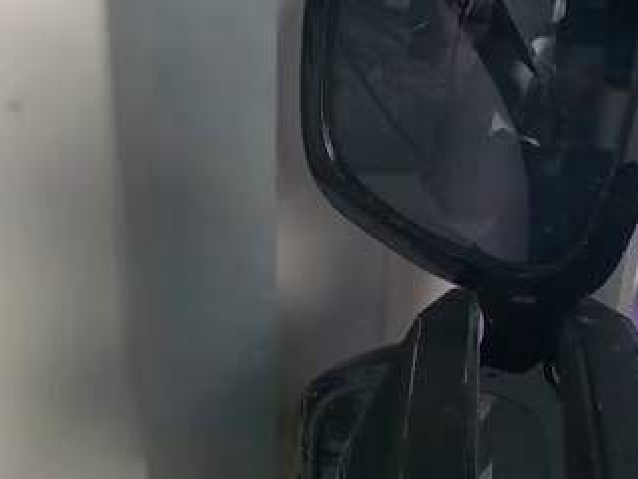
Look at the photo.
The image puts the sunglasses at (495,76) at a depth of 10.9 cm.
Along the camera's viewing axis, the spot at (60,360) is 15.7 cm out.
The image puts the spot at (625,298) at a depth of 22.0 cm.
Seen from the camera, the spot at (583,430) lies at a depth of 9.0 cm.
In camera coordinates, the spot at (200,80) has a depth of 12.4 cm.
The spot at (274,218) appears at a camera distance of 13.6 cm.
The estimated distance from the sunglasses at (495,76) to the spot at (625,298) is 13.4 cm.
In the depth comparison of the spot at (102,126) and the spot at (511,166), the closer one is the spot at (511,166).
